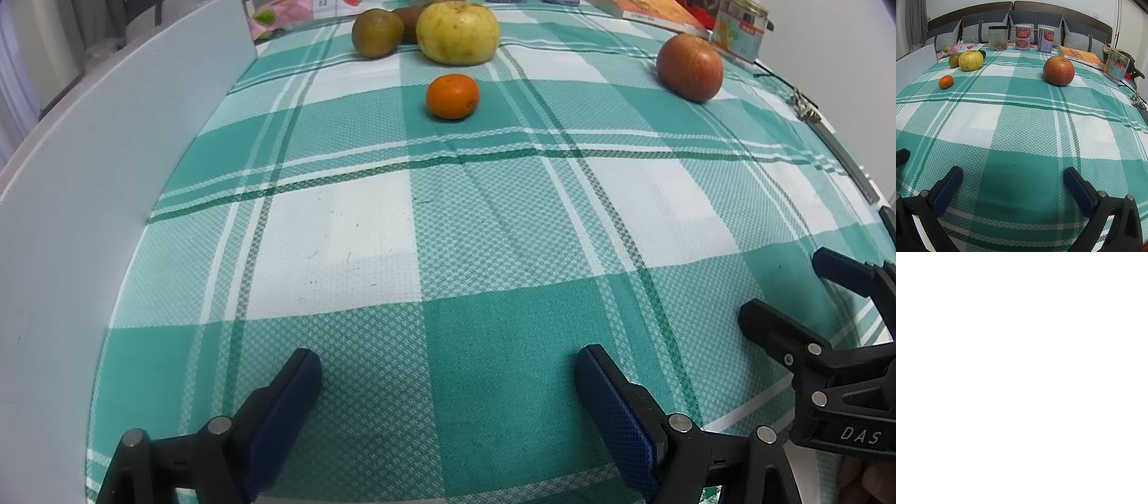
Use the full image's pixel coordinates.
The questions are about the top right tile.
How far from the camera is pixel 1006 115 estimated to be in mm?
159

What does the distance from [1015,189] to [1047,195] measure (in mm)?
29

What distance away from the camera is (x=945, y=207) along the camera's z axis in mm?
56

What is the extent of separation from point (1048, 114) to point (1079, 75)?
0.740ft

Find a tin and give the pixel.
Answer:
(1117, 65)

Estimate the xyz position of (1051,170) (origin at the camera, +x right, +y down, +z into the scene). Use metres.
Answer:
(0.030, 0.043, 0.111)

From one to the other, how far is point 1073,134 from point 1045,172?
0.066 m

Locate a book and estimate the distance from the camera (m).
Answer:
(1079, 55), 0.418 m

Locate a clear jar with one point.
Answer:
(997, 38)

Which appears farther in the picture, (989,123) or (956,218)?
(989,123)

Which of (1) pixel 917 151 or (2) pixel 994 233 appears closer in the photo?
(2) pixel 994 233

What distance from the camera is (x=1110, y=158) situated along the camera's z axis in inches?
4.80

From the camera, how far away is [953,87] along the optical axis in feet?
0.678

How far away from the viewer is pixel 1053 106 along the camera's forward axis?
180 mm

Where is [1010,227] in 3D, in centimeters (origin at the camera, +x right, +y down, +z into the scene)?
(-0.8, 8.3, 7.1)

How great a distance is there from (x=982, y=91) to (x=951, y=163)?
0.135 meters

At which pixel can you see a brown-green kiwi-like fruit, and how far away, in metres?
(954, 60), 0.270 metres

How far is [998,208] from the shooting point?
0.082m

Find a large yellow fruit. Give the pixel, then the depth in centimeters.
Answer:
[971,60], 23.8 centimeters

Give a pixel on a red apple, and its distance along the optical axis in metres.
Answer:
(1059, 70), 0.200 metres

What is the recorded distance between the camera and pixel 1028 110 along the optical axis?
0.169m

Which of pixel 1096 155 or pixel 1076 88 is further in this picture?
pixel 1076 88

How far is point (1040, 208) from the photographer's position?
0.278 feet
